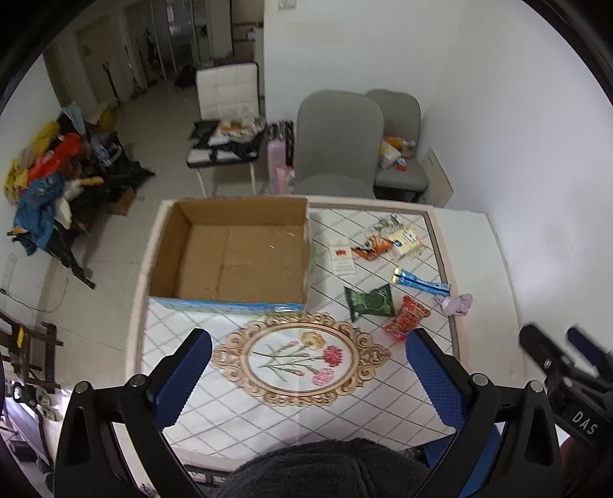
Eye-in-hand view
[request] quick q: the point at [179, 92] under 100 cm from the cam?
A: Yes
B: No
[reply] B
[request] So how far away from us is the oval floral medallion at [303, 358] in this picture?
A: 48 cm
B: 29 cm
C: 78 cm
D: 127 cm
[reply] A
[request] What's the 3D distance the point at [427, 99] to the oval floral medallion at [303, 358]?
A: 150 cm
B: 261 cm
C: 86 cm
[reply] A
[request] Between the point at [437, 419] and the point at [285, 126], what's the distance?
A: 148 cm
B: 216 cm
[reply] A
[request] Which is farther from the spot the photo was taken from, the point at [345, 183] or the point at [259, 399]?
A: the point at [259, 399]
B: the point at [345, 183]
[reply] B
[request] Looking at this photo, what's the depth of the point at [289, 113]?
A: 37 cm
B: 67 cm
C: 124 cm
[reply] C
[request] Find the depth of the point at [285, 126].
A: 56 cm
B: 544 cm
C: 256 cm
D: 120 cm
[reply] D
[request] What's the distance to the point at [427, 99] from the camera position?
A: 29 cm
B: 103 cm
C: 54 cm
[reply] B
